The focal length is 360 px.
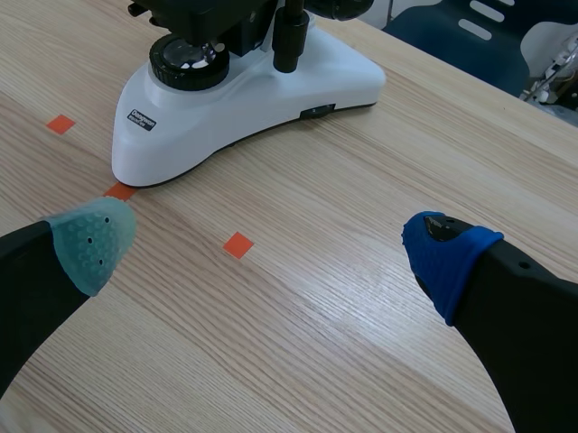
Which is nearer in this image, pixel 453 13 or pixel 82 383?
pixel 82 383

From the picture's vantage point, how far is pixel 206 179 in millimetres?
335

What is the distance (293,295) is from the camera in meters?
0.291

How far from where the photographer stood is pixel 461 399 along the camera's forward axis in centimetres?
26.7

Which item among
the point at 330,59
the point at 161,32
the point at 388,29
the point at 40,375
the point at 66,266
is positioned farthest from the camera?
the point at 388,29

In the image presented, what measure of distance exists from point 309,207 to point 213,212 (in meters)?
0.089

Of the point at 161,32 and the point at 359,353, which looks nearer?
the point at 359,353

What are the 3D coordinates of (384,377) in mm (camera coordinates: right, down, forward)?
(68, 125, 268)

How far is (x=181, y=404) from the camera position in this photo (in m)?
0.241

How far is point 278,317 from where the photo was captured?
0.280 metres

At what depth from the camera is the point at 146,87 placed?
0.293m

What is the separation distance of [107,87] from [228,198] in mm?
191

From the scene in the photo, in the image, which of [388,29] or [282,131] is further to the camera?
[388,29]

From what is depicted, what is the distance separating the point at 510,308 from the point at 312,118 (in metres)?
0.327

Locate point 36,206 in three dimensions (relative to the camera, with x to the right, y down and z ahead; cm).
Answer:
(-22.0, -0.7, 29.7)

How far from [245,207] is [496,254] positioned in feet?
0.860

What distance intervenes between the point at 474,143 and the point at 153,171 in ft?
1.151

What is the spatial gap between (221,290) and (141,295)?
62mm

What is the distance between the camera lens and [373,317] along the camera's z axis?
0.291 meters

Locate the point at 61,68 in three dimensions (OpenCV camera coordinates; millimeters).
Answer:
(-253, -160, 379)

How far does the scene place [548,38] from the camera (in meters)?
1.113

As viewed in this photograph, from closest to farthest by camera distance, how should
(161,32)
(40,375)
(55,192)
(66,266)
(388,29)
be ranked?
1. (66,266)
2. (40,375)
3. (55,192)
4. (161,32)
5. (388,29)

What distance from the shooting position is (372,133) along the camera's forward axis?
394mm
